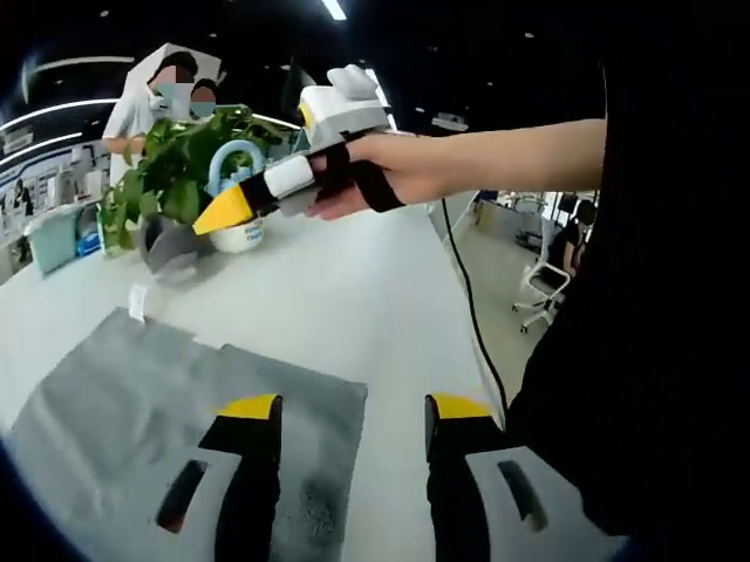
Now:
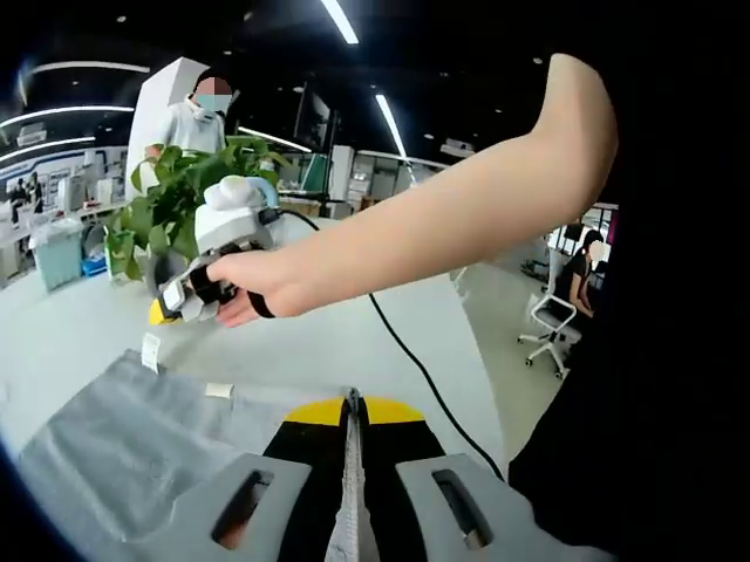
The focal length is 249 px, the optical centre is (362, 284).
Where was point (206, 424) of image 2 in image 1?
[188, 363]
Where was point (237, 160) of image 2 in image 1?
[223, 127]
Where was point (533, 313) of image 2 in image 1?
[527, 281]
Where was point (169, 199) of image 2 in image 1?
[159, 168]
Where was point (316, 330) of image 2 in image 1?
[301, 278]
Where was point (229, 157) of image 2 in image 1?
[216, 124]
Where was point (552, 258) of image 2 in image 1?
[545, 228]
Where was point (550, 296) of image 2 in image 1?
[543, 264]
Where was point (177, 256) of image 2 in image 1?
[167, 221]
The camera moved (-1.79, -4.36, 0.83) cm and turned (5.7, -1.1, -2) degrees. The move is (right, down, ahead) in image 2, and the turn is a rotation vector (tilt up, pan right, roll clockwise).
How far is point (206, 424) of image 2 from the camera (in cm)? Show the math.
Match in image 1: (188, 363)
Lens distortion: too large to triangulate
Depth ≈ 17.1 cm
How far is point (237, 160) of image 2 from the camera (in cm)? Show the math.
Match in image 1: (223, 127)
Lens distortion: too large to triangulate
Depth ≈ 36.1 cm
